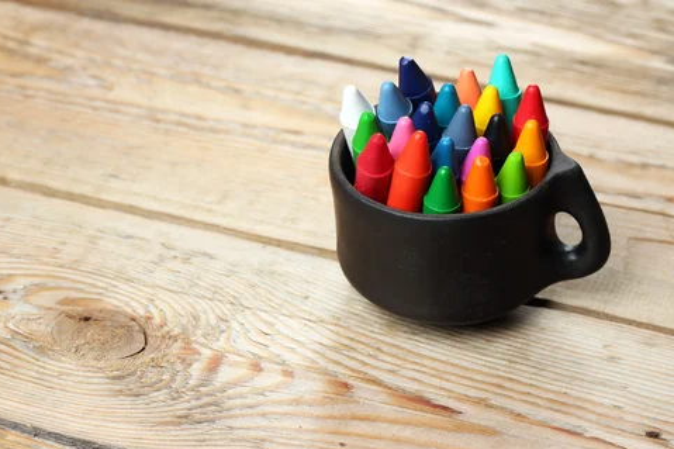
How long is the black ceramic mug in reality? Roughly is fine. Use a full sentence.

The overall length of the black ceramic mug works out to 3 inches.

